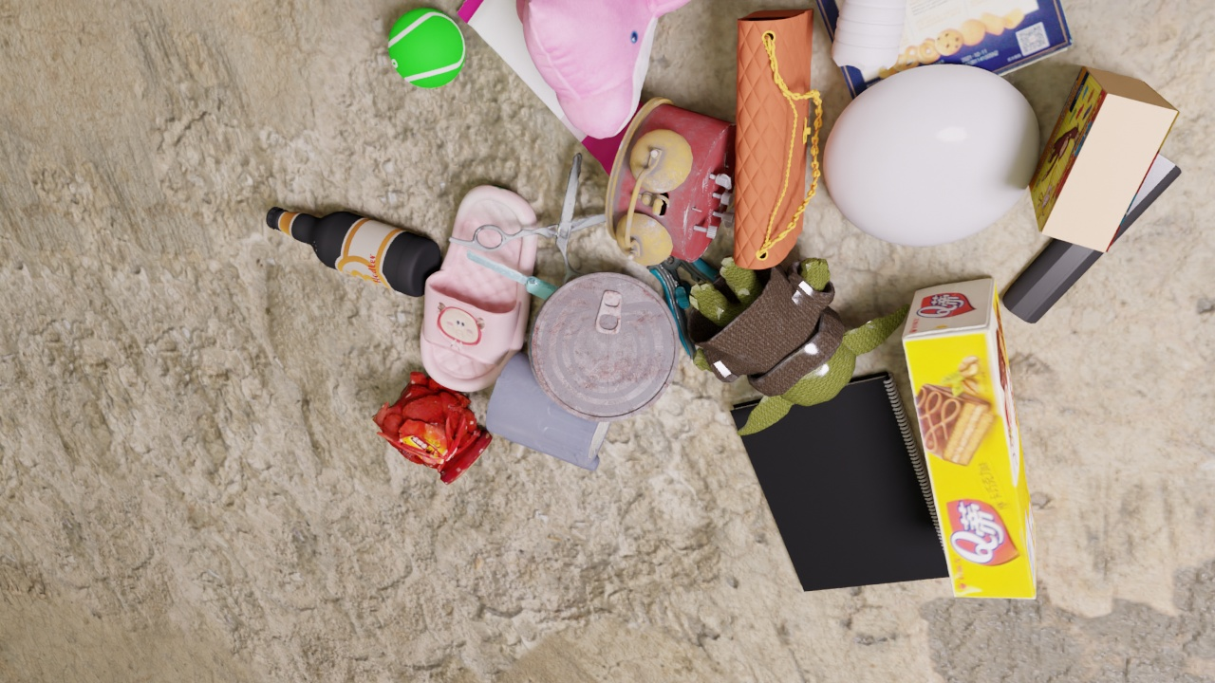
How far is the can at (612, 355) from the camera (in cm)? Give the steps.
Edges: (529, 346), (678, 346)
Physical span ≈ 13.2 cm
Span in pixels = 678 - 529 = 149 px
Focal length ≈ 870 px
Distance = focal length · physical span / span in pixels = 870 · 13.2 / 149 = 77.1 cm
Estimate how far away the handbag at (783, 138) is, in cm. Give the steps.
Edges: (778, 9), (775, 266)
Physical span ≈ 19.1 cm
Span in pixels = √((778 - 775)² + (266 - 9)²) = 257 px
Distance = focal length · physical span / span in pixels = 870 · 19.1 / 257 = 64.7 cm
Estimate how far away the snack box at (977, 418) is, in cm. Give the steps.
Edges: (943, 283), (995, 598)
Physical span ≈ 25.2 cm
Span in pixels = √((995 - 943)² + (598 - 283)²) = 319 px
Distance = focal length · physical span / span in pixels = 870 · 25.2 / 319 = 68.7 cm
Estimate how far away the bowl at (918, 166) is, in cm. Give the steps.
Edges: (822, 155), (1039, 155)
Physical span ≈ 15.6 cm
Span in pixels = 1039 - 822 = 217 px
Distance = focal length · physical span / span in pixels = 870 · 15.6 / 217 = 62.5 cm
